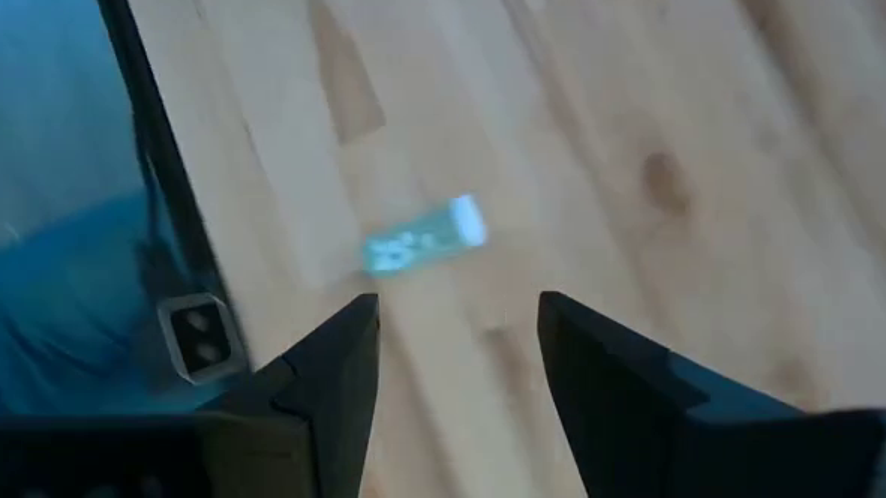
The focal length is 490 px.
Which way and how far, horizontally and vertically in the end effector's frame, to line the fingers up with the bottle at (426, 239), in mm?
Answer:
8 mm to the left, 37 mm down
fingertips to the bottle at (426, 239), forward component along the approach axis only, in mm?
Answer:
137 mm
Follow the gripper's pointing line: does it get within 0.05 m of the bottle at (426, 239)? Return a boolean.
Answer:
true
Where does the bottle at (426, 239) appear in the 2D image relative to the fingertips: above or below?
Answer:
above
